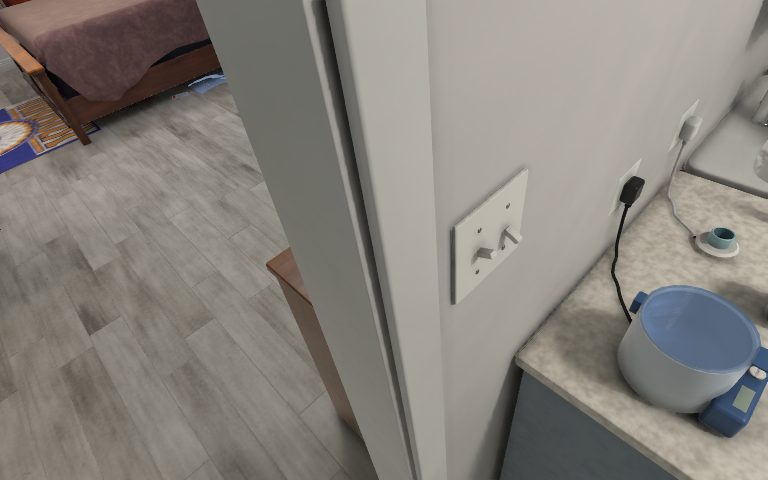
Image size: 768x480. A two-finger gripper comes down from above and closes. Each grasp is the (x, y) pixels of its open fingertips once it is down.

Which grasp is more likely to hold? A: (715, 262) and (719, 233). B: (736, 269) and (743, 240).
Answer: A

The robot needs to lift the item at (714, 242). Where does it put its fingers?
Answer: [[689, 240], [742, 257]]

